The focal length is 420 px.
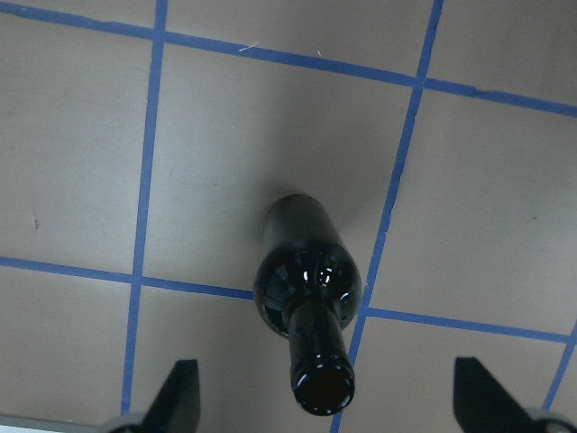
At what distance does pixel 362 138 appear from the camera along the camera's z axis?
401 mm

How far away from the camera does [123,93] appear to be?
38.4 cm

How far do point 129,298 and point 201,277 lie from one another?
0.080 m

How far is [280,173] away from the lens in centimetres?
40.8

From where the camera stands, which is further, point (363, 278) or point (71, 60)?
point (363, 278)

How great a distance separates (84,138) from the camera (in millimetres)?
394

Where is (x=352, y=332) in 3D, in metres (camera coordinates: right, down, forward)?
(0.066, 0.128, 0.457)

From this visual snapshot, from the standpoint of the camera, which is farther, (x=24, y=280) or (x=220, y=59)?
(x=24, y=280)

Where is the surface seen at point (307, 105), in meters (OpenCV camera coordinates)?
(0.014, -0.103, 0.392)

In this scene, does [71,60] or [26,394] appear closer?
[71,60]

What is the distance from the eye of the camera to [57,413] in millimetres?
474

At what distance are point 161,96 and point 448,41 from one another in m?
0.268

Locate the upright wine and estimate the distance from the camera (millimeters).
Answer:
(312, 271), 256 millimeters

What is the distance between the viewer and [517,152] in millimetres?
410

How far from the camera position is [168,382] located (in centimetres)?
12.9

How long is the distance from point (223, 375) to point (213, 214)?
0.615 feet

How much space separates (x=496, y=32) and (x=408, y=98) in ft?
0.316

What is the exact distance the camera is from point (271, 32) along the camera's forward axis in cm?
37.4
